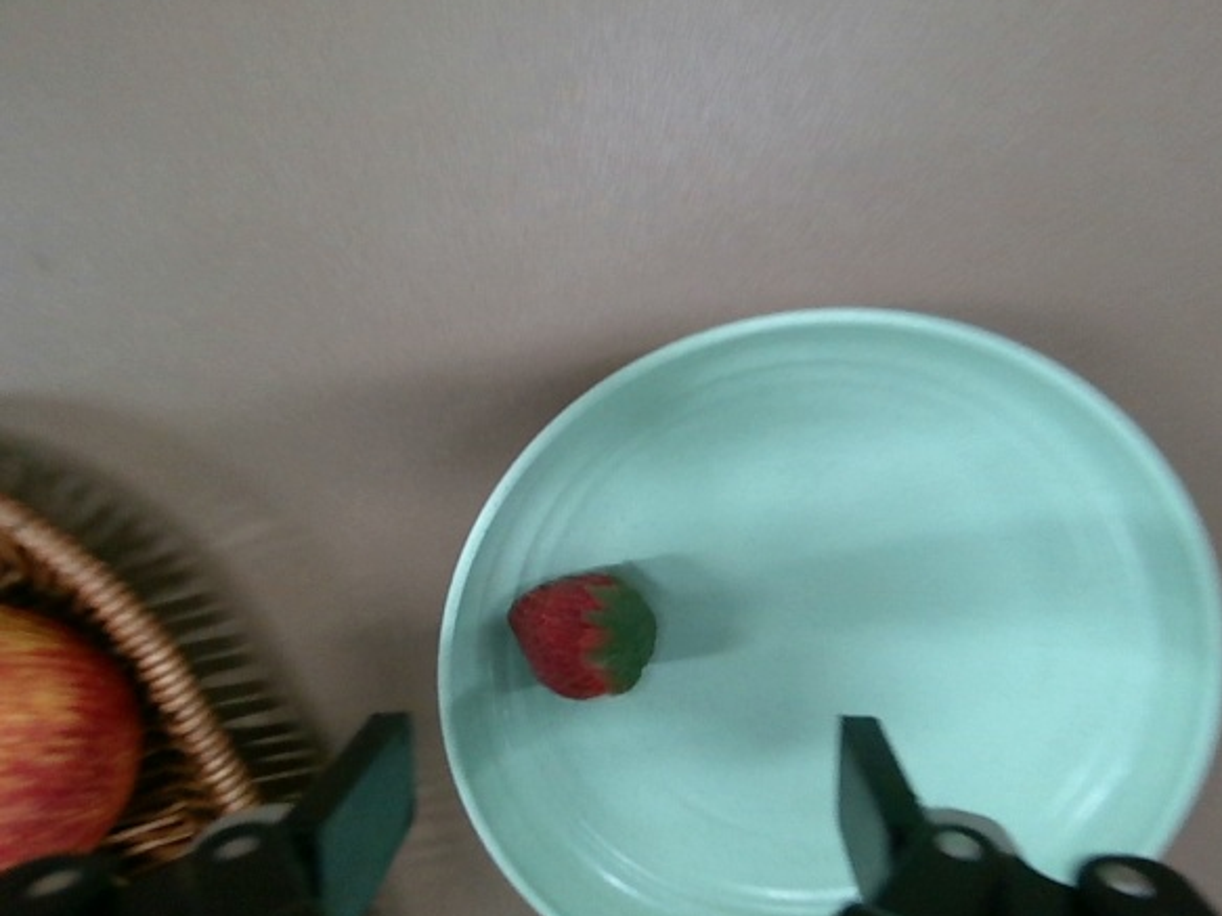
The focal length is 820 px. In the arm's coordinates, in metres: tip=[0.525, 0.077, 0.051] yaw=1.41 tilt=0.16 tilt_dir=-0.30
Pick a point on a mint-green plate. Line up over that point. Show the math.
Mint-green plate: at (883, 514)
Where the gripper would land: (639, 646)
Error right in the picture ≈ 0.064 m
Error up in the picture ≈ 0.026 m
Picture right, in the arm's axes = (cos(yaw), sin(yaw)) = (cos(1.41), sin(1.41)) = (0.160, 0.987)
Picture up, in the arm's axes = (-sin(yaw), cos(yaw)) = (-0.987, 0.160)
Move = error right * picture right + error up * picture up = 0.064 * (0.160, 0.987) + 0.026 * (-0.987, 0.160) = (-0.015, 0.067) m
New position = tip + move = (0.525, 0.077) + (-0.015, 0.067) = (0.510, 0.144) m
Distance to move = sqrt((-0.015)^2 + 0.067^2) = 0.069 m
Already lined up (within 0.02 m)? 0.069 >= 0.02, so no
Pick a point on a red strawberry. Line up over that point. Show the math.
Red strawberry: at (583, 629)
Where the gripper would land: (639, 646)
Error right in the picture ≈ -0.013 m
Error up in the picture ≈ 0.006 m
Picture right, in the arm's axes = (cos(yaw), sin(yaw)) = (cos(1.41), sin(1.41)) = (0.160, 0.987)
Picture up, in the arm's axes = (-sin(yaw), cos(yaw)) = (-0.987, 0.160)
Move = error right * picture right + error up * picture up = -0.013 * (0.160, 0.987) + 0.006 * (-0.987, 0.160) = (-0.008, -0.012) m
New position = tip + move = (0.525, 0.077) + (-0.008, -0.012) = (0.517, 0.065) m
Distance to move = sqrt((-0.008)^2 + (-0.012)^2) = 0.014 m
Already lined up (within 0.02 m)? 0.014 < 0.02, so yes
